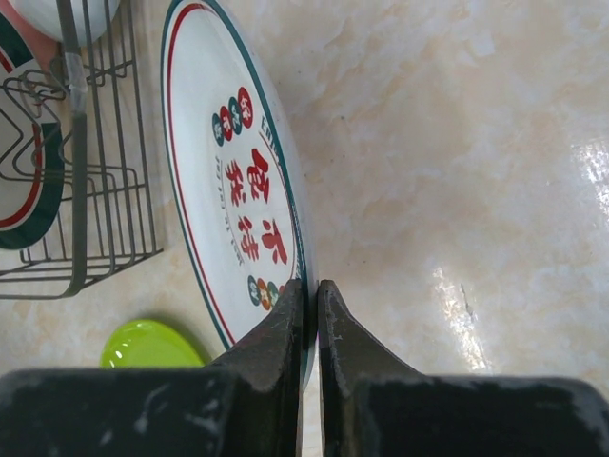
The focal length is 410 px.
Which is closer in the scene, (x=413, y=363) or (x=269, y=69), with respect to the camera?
(x=413, y=363)

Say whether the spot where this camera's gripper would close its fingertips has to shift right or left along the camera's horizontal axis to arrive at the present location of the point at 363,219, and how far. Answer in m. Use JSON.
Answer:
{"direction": "right", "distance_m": 0.040}

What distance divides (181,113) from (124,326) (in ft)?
0.83

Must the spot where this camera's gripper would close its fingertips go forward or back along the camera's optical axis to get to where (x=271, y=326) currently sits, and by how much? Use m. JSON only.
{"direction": "back", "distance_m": 0.050}

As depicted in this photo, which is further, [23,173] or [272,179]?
[23,173]

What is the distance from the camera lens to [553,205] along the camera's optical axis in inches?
9.79

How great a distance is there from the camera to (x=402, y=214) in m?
0.29

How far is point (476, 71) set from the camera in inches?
10.39

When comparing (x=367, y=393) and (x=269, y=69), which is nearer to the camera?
(x=367, y=393)

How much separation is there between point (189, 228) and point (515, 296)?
0.22 m

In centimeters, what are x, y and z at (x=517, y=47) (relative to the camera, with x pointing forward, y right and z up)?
(25.2, 13.4, 11.4)

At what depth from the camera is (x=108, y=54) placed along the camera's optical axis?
41.4 centimetres

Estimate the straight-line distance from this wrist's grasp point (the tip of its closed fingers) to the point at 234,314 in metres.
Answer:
0.12

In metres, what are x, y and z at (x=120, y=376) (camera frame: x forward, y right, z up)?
(0.033, -0.015, -0.012)

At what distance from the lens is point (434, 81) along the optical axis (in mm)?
276

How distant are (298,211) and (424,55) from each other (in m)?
0.20

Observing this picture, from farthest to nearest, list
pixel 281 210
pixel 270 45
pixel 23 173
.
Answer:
pixel 23 173 > pixel 270 45 > pixel 281 210

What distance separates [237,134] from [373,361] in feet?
0.52

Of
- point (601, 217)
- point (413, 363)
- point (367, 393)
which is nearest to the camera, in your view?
point (367, 393)

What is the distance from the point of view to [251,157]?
7.80 inches

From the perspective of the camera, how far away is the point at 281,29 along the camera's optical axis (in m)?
0.33

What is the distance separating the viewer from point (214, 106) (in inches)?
8.67

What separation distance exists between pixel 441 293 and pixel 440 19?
187mm

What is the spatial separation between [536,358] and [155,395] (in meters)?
0.29

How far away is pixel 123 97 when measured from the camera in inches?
16.13

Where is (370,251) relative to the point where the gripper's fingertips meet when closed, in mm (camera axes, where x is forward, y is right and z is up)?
(157, 46, 4)

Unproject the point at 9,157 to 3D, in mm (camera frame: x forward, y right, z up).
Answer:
(380, -265, 64)
